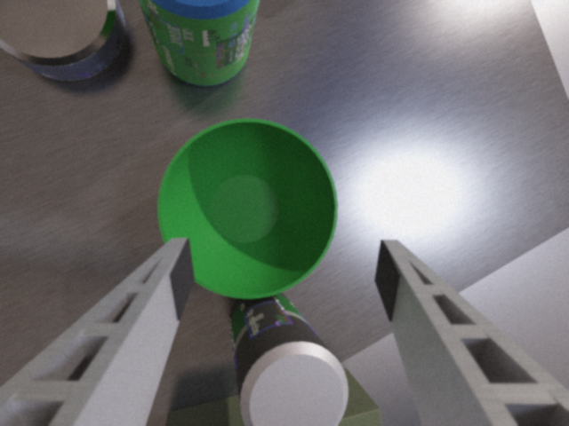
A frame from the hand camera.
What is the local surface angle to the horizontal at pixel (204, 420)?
90°
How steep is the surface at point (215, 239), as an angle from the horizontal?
44°
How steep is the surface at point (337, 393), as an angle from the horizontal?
0°
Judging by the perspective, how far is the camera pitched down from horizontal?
79°
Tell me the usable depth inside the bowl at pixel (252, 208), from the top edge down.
5 centimetres
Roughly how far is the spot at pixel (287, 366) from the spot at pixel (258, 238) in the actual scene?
14 centimetres
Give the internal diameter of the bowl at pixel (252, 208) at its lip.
12 centimetres
